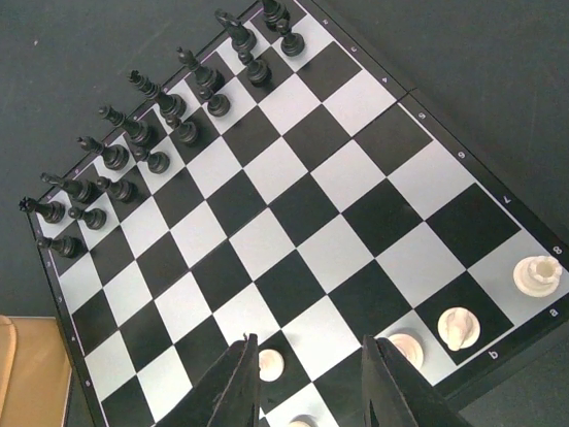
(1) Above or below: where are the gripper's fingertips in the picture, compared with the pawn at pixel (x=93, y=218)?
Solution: below
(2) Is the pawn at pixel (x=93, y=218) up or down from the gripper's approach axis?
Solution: down
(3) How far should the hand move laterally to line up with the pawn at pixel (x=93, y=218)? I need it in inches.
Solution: 5.9 inches to the left
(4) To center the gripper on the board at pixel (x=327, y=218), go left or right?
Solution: right
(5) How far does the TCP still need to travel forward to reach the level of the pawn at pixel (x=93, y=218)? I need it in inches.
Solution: 7.1 inches
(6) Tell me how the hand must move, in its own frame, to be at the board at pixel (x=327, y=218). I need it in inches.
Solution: 0.4 inches to the right; 1.0 inches down; 5.2 inches forward
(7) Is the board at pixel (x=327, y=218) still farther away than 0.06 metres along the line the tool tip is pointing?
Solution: yes
